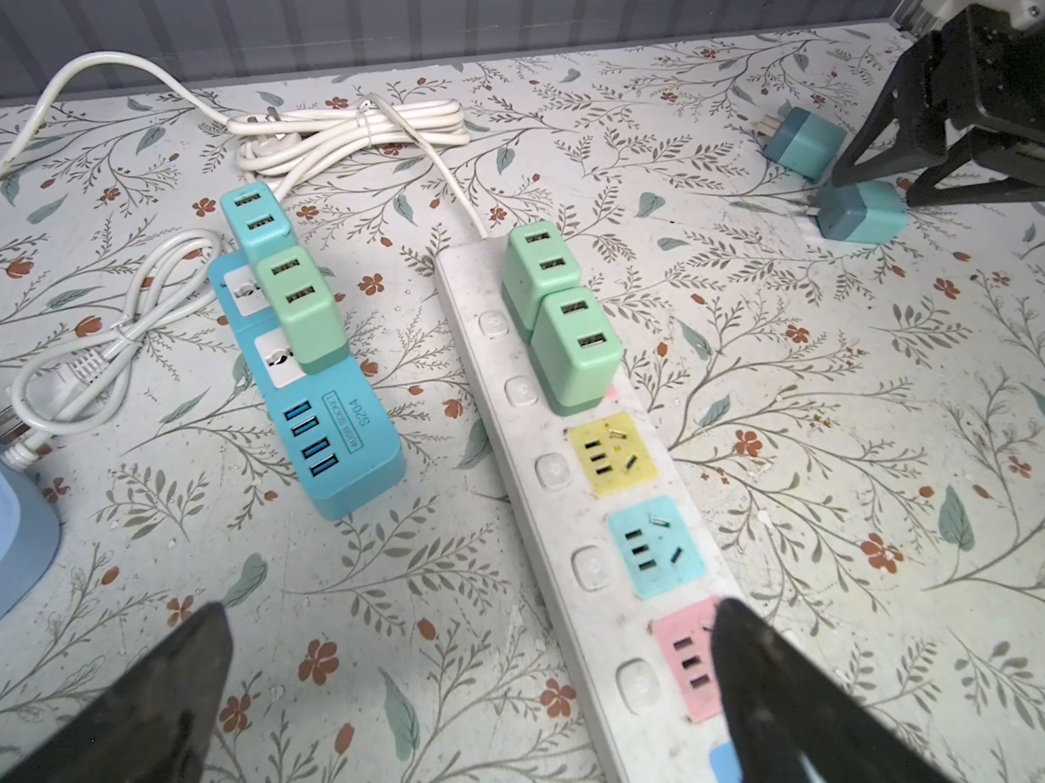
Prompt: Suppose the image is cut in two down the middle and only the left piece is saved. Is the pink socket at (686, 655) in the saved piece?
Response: no

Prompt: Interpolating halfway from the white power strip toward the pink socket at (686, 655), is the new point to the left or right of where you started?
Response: right

